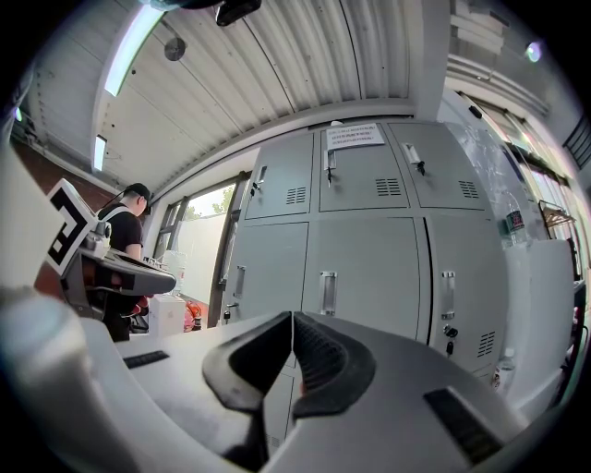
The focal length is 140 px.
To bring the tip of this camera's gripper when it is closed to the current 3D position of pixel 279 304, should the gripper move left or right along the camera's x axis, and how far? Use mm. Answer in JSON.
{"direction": "left", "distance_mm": 37}

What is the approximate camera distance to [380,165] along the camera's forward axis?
0.37 meters

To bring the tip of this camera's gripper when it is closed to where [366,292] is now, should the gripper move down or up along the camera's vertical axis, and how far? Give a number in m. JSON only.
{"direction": "down", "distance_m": 0.069}

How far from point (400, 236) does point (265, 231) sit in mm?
394

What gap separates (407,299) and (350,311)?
13.7 cm

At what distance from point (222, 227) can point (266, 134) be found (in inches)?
49.85

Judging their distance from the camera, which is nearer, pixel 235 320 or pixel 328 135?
pixel 235 320

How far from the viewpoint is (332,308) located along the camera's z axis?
30.9 centimetres

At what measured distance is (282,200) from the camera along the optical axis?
47.0cm

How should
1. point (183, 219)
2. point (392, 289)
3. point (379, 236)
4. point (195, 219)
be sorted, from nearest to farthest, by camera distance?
point (392, 289) < point (379, 236) < point (195, 219) < point (183, 219)

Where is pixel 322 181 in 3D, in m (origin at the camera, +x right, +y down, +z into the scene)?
(0.090, -0.194, 0.435)

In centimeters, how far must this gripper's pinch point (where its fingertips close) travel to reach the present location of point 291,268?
27.7

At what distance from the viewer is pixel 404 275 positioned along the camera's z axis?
0.892 ft

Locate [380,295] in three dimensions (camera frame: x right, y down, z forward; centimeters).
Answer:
(19.7, 12.6, 28.0)

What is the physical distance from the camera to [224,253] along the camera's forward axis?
148.6cm

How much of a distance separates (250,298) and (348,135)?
694mm

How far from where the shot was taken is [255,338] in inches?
2.69

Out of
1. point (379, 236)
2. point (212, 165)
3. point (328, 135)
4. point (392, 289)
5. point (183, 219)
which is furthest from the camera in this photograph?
point (183, 219)

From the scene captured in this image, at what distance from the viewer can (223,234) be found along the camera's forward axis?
1509 mm

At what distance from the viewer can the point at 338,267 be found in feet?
1.10

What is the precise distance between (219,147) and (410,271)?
235.6 cm

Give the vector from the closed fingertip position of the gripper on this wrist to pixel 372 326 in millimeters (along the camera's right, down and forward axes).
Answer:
(183, 144, 158)

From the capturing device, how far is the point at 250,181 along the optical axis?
57.6 cm

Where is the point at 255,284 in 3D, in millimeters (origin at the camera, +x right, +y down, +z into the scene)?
(-123, 135, 410)

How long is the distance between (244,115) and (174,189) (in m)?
2.06

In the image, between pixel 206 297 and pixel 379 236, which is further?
pixel 206 297

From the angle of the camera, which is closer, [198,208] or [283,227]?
[283,227]
